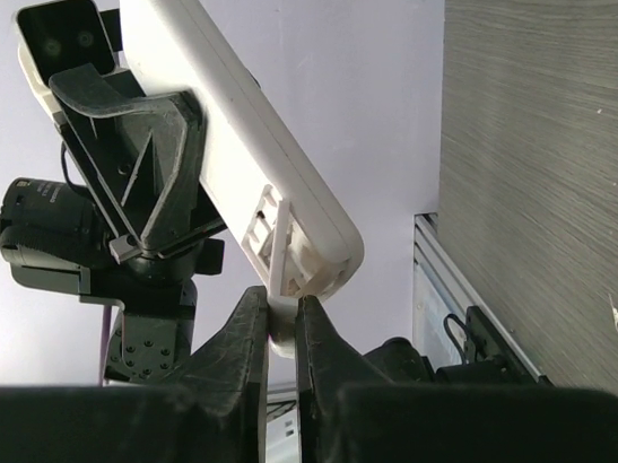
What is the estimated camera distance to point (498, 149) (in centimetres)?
43.8

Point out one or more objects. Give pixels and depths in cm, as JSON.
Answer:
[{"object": "white remote control", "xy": [231, 130], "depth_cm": 14.9}]

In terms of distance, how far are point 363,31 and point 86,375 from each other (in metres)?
0.666

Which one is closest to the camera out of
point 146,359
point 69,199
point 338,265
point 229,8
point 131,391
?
point 131,391

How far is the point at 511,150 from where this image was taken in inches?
16.40

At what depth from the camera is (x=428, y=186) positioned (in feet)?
2.311

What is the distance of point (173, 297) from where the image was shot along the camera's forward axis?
0.328m

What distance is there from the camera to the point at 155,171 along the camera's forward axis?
0.202 m

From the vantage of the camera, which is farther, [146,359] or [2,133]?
[2,133]

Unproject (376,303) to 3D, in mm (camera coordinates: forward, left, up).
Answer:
(783, -108, -115)

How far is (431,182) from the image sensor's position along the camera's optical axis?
70.2 centimetres

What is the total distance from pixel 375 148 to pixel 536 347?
348 mm

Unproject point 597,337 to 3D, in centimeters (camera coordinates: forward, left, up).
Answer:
(32.7, -19.2, -7.1)

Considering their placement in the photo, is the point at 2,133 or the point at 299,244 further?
the point at 2,133

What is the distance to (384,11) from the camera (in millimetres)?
594

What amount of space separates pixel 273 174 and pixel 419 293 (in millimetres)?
627

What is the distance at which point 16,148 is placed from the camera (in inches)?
23.99

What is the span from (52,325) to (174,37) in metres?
0.705
